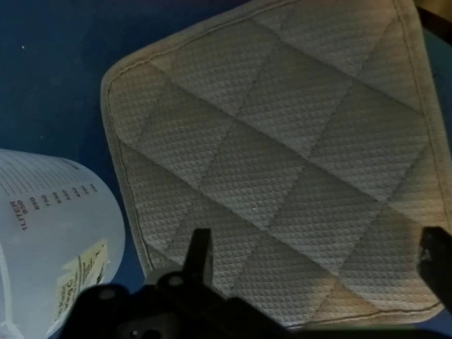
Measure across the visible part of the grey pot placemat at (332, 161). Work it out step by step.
Physical span ≈ 21.5 cm
Edges: (125, 209), (447, 136)
Span in pixels = √((447 − 125)² + (209 − 136)²) = 330 px
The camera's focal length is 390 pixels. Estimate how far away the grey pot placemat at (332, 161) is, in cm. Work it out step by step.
Depth = focal length × physical span / span in pixels = 390 × 21.5 / 330 = 25.4 cm
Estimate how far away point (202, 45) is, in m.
0.251
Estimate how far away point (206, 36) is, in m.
0.249
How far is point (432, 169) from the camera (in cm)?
22.7
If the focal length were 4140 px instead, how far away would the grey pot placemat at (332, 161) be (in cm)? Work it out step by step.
Depth = focal length × physical span / span in pixels = 4140 × 21.5 / 330 = 269.7 cm
